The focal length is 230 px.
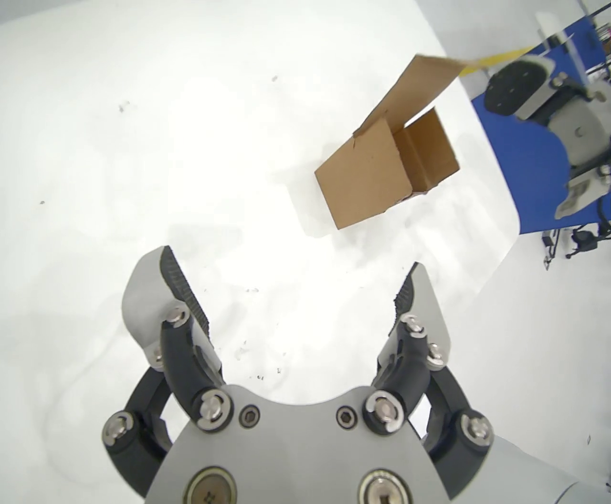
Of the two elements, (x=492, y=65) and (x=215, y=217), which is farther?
(x=492, y=65)

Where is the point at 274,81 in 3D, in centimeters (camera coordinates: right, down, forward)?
(-2.9, -22.3, 28.0)

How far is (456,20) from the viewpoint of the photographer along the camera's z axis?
6.299 ft

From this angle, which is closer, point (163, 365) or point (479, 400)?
point (163, 365)

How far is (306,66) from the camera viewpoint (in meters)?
0.30

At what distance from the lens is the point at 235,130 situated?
0.833ft

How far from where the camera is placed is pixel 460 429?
2.45 inches

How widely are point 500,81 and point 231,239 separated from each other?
0.968 ft

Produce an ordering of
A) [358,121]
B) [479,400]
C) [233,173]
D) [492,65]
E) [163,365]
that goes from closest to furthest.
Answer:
[163,365] < [233,173] < [358,121] < [479,400] < [492,65]

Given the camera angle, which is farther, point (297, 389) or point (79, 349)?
point (297, 389)

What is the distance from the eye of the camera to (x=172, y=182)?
22.3cm

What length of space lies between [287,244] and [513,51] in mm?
4175

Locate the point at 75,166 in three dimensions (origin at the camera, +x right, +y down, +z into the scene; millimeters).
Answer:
(-198, -82, 191)

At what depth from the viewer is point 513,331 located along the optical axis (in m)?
1.80

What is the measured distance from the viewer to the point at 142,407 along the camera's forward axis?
7.2cm

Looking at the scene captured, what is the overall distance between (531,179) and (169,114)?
46.80 inches

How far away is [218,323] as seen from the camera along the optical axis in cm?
22.7

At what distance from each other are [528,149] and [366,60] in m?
0.85

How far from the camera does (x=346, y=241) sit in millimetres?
299

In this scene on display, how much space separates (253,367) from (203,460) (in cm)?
20.1

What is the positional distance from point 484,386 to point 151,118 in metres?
2.30

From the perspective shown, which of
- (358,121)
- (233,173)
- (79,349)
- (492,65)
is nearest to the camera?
(79,349)

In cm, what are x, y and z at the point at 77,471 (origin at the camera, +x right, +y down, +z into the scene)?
(-18.7, 18.1, 16.6)
